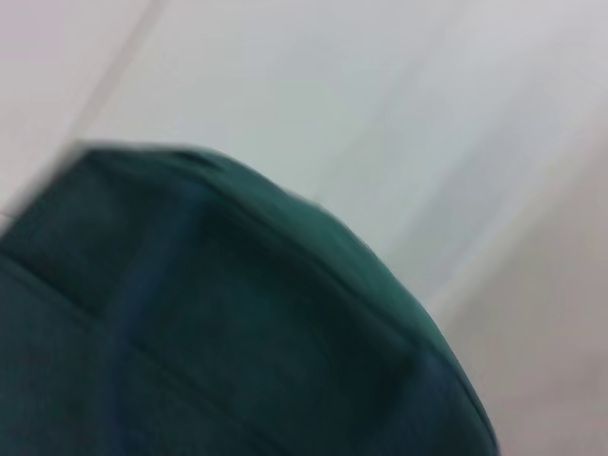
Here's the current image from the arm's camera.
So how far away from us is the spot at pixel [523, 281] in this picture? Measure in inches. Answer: 59in
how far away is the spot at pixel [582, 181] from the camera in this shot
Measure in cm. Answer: 139cm
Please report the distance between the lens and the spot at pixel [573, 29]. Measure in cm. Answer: 91cm
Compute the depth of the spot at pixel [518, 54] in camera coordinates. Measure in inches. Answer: 34in
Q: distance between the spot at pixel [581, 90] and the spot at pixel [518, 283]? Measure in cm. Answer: 59cm
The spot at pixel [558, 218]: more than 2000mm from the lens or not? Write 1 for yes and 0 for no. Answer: 0
